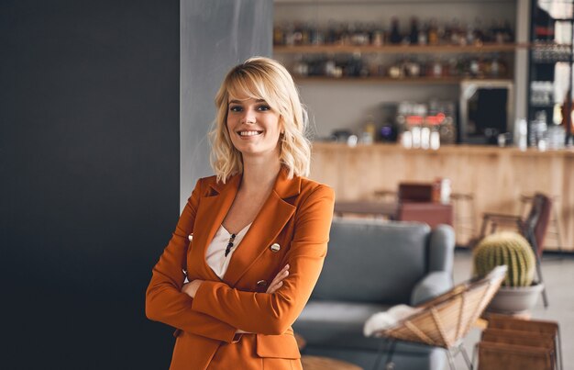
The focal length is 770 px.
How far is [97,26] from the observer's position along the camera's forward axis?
2299 mm

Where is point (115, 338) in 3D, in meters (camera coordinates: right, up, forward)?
(-0.53, -0.48, 2.39)

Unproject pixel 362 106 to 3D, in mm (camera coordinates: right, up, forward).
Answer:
(1124, 1158, 11398)

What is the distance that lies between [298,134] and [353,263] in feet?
10.2

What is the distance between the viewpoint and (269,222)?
191cm

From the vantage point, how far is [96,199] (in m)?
2.35

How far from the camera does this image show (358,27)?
11.2 metres

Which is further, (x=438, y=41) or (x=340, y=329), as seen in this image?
(x=438, y=41)

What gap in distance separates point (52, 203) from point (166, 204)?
1.25ft

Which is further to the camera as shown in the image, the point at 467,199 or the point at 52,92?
the point at 467,199

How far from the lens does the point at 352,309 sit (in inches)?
187

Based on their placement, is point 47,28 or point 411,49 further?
point 411,49

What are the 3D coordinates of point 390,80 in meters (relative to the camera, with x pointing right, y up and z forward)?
(1.47, 1.49, 10.97)

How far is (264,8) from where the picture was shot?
2.95 m

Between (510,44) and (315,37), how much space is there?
113 inches

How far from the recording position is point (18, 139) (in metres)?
2.40

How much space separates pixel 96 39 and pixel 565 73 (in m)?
9.03

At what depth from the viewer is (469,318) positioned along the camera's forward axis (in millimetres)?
3893

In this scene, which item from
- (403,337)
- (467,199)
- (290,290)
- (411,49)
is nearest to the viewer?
(290,290)

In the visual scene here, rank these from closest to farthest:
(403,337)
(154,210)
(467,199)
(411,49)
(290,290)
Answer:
(290,290), (154,210), (403,337), (467,199), (411,49)

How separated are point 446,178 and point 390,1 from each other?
345cm

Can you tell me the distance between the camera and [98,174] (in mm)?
2342

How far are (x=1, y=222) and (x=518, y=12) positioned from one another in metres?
8.98
